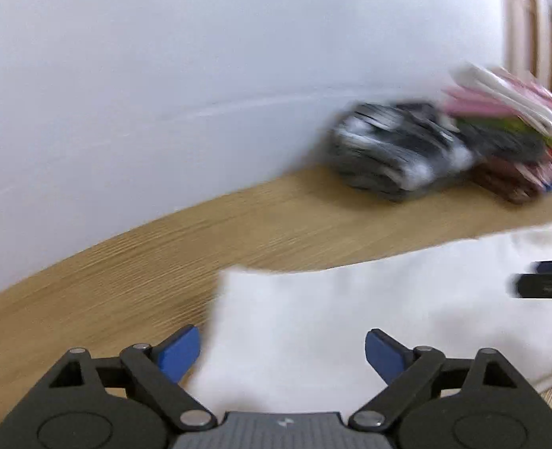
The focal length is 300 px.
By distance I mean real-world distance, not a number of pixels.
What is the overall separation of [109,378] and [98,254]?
0.393 meters

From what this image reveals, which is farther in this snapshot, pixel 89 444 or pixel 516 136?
pixel 516 136

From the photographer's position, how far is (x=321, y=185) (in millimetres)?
540

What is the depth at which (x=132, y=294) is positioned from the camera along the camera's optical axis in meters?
0.334

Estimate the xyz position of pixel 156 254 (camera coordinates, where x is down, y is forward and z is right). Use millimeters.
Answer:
(41, 401, -173)

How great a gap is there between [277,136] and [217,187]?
0.474 ft

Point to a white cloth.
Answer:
(328, 315)

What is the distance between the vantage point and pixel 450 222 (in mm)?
419

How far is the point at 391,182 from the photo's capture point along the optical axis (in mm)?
469

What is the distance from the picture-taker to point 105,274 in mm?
364

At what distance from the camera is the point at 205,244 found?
0.413 m

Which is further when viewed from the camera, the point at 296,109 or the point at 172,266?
the point at 296,109

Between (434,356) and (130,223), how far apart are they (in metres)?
0.468

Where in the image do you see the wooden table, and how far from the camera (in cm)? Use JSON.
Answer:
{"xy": [129, 264], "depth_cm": 38.2}

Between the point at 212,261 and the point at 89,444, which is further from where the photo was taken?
the point at 212,261

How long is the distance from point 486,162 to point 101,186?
740mm

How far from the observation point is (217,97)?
0.428 meters

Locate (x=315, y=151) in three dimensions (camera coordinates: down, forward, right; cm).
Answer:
(-15.1, 58.7, 8.0)

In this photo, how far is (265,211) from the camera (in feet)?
1.568
